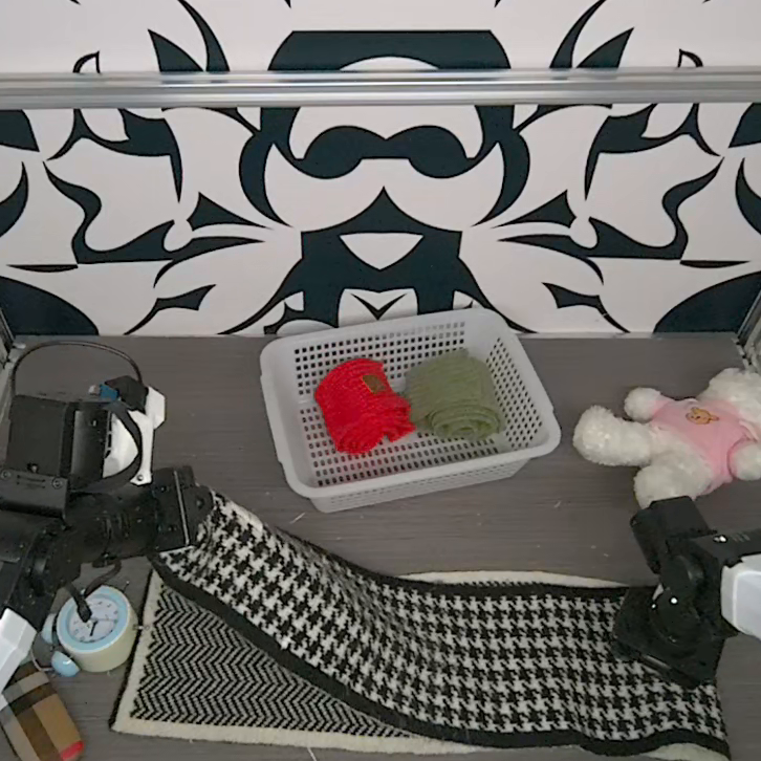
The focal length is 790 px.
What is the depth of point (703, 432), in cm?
100.5
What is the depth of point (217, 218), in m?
1.099
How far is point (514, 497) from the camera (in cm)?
104.0
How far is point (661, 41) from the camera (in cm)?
92.1
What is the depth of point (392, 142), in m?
1.017
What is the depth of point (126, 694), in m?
0.877
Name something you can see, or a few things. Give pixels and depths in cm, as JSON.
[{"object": "green knitted scarf", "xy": [455, 395], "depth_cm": 106.1}, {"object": "white plastic basket", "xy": [421, 461], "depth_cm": 107.7}]
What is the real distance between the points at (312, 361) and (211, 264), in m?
0.218
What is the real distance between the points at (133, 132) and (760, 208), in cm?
85.0
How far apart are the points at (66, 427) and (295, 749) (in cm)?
48.9
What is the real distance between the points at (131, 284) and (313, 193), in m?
0.317
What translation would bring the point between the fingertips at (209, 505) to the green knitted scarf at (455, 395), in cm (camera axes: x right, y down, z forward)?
27.1, -11.1, 33.1
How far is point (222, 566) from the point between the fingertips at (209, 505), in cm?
6.6
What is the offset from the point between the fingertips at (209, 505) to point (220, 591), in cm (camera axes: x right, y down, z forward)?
0.6, 8.6, 3.2
